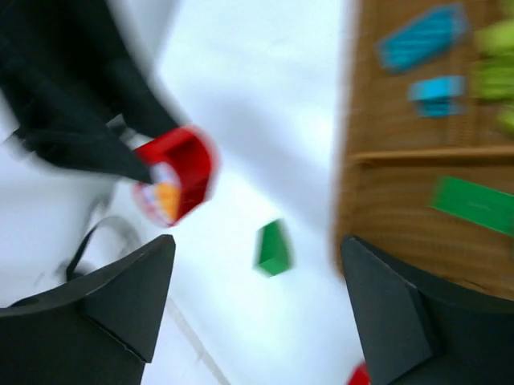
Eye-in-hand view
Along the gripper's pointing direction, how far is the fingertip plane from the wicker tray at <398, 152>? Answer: around 13 centimetres
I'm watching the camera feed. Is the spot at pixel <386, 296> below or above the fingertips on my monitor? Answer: below
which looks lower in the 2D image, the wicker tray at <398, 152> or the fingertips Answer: the fingertips
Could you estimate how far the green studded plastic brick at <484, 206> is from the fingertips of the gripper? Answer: around 22 centimetres
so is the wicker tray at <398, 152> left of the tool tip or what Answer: no
